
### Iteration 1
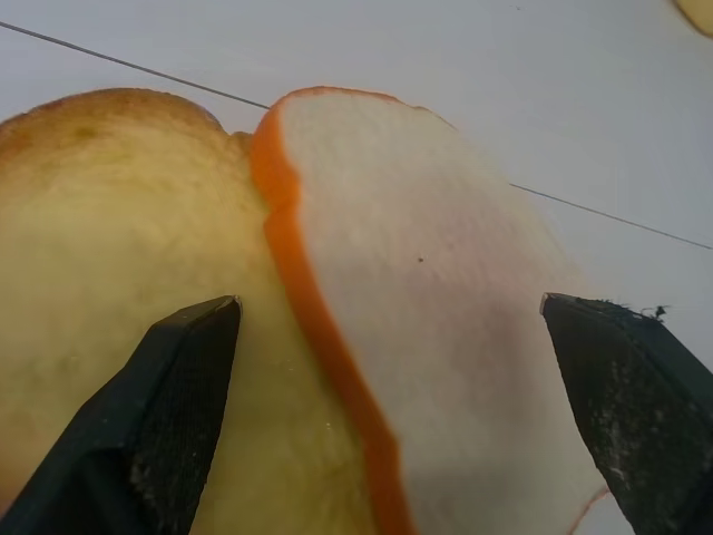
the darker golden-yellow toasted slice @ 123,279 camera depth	9.4 cm.

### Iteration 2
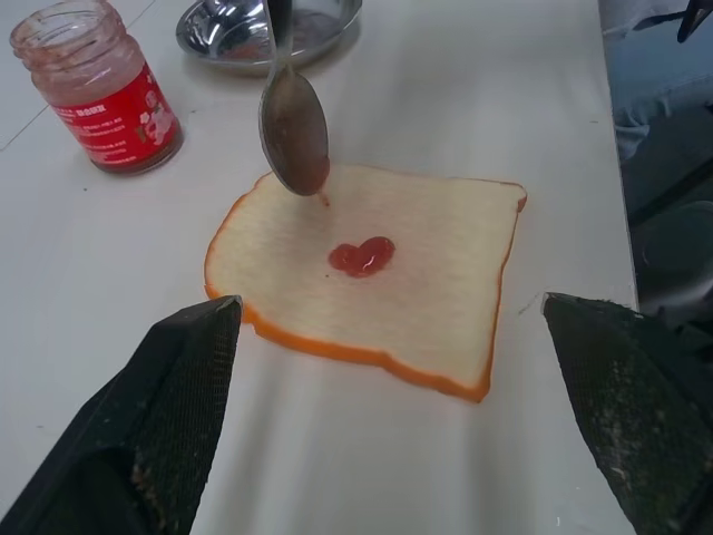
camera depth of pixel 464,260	18.9 cm.
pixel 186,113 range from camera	29.6 cm.
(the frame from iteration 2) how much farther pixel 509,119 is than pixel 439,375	9.3 cm.
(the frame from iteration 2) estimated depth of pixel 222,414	8.8 cm.
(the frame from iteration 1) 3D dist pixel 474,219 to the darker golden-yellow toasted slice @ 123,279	9.6 cm.
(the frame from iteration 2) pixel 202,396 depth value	7.6 cm.
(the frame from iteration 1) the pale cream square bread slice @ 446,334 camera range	10.7 cm.
